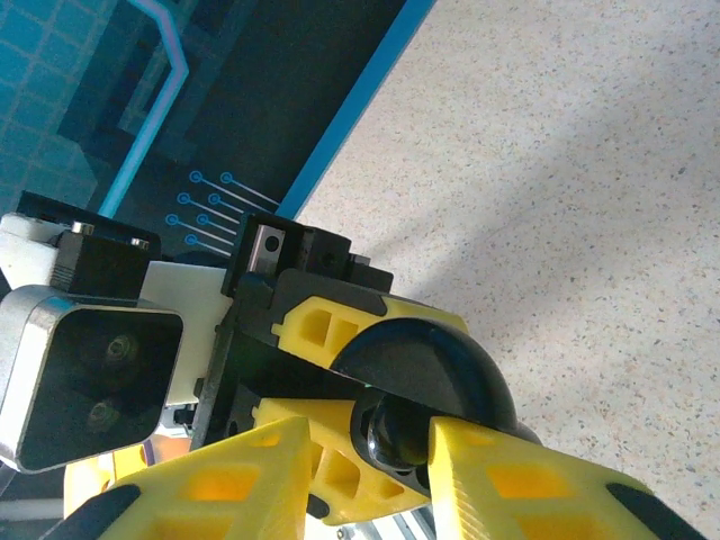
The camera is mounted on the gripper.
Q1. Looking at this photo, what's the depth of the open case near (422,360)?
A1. 91 millimetres

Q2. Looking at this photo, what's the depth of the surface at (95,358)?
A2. 111 millimetres

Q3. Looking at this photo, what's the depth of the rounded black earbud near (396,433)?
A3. 98 millimetres

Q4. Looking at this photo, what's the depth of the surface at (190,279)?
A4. 159 millimetres

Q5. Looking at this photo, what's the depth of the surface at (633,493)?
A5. 60 millimetres

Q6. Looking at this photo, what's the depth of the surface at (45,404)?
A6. 103 millimetres

